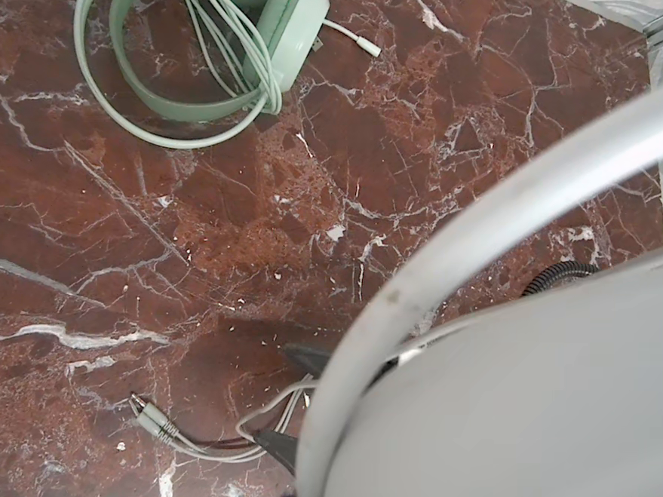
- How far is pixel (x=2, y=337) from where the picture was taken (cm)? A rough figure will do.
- 39 cm from the camera.
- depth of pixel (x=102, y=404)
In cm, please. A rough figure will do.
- Close to 41 cm.
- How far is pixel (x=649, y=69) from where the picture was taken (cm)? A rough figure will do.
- 86 cm or so.
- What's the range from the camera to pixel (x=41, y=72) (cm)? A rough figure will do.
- Somewhere near 42 cm.
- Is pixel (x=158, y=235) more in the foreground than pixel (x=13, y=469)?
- no
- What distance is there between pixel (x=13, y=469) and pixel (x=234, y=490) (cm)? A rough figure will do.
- Approximately 17 cm.
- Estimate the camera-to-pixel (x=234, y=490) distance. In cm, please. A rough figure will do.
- 45 cm or so.
